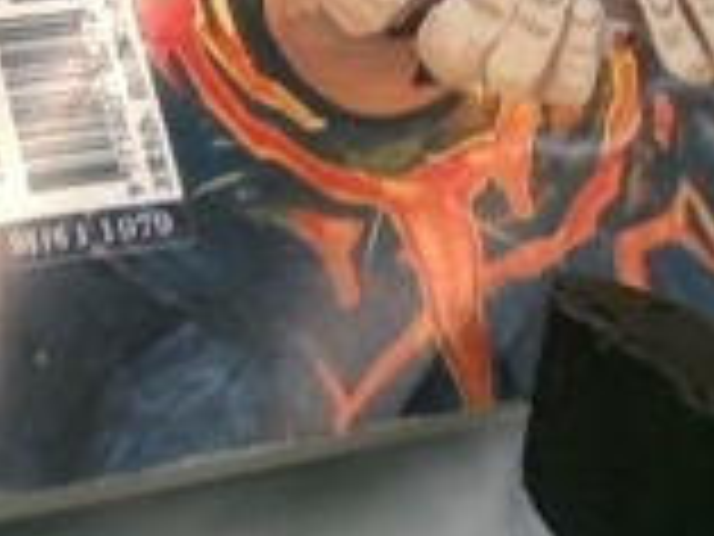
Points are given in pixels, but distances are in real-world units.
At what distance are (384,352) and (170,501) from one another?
0.095 ft

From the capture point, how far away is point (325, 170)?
0.103m

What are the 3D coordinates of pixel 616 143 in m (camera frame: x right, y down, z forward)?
(0.028, -0.013, 0.118)

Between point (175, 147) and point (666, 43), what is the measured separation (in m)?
0.062

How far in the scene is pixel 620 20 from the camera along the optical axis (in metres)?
0.127

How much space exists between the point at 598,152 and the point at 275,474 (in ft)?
0.164

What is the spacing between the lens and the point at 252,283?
0.096m

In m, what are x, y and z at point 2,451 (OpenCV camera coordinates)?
(-0.031, 0.016, 0.081)

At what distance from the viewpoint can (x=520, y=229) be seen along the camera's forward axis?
10.9 centimetres

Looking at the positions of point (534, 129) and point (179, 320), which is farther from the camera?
point (534, 129)

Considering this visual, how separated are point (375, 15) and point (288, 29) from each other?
1.0cm

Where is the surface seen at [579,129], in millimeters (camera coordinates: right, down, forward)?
(24, -15, 117)

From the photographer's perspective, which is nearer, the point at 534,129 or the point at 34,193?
the point at 34,193

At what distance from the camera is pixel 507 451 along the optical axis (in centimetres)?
11.3

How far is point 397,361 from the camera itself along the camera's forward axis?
9.8cm

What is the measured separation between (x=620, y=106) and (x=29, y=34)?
0.216 ft

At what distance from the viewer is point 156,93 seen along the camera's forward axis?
10.0 centimetres

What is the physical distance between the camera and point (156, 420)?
8.7 centimetres

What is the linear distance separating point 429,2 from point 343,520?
0.192ft

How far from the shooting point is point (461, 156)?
0.110m
